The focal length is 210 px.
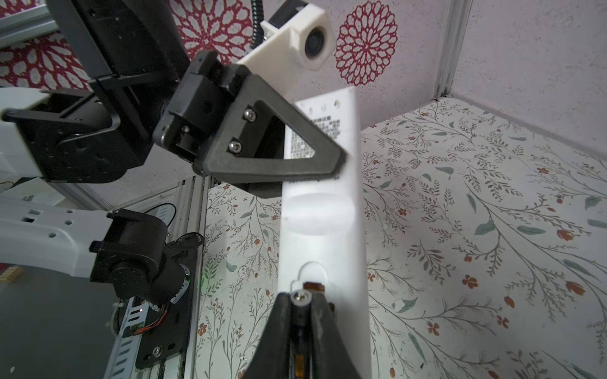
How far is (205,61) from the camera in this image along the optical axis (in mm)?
128

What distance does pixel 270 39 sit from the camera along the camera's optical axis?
6.13 inches

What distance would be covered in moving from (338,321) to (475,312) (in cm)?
26.3

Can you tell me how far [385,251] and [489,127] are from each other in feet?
1.261

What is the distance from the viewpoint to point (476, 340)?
0.238m

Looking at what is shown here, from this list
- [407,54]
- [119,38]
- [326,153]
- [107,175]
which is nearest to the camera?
[326,153]

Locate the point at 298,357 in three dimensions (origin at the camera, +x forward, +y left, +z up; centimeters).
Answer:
(8.0, 0.1, -6.1)

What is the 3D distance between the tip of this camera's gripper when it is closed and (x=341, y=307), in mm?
21

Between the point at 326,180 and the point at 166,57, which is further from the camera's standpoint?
the point at 166,57

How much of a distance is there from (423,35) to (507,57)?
195 millimetres

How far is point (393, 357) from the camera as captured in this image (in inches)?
9.59

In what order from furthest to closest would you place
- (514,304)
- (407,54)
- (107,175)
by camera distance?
(407,54) → (514,304) → (107,175)

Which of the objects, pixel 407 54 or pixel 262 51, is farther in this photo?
pixel 407 54

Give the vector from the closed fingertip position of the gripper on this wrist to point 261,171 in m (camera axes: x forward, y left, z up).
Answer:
(0.030, 0.022, 0.058)

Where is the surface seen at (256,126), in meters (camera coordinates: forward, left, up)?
(0.137, 0.029, 0.035)

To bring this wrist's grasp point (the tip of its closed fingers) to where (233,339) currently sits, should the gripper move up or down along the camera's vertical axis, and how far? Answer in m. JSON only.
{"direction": "down", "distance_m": 0.152}

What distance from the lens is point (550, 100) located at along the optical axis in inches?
16.87

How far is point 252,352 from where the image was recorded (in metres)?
0.279

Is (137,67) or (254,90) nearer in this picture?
(254,90)

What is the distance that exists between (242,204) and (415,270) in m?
0.348

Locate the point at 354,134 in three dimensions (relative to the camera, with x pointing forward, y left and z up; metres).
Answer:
(0.120, -0.030, 0.026)

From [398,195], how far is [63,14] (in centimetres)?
44.3

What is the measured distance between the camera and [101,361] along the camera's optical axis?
312 mm

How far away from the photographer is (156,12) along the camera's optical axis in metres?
0.149

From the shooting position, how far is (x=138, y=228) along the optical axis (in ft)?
0.938

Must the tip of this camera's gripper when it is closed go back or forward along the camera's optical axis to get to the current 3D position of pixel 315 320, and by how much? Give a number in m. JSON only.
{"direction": "back", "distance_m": 0.019}

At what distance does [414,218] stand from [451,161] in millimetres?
163
